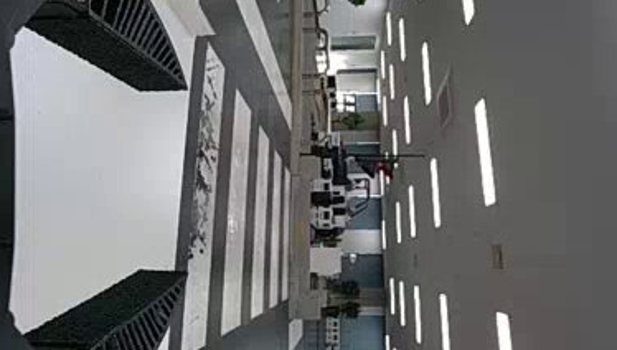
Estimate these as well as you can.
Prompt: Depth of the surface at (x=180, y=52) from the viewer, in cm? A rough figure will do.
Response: ~67 cm

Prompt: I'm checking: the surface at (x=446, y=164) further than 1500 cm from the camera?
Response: No

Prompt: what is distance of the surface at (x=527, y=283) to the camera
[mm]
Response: ~3211 mm

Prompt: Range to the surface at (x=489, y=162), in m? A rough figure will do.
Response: ~4.09 m

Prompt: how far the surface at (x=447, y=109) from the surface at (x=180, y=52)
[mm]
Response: ~5647 mm

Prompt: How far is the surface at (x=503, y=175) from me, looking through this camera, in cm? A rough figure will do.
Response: ~371 cm

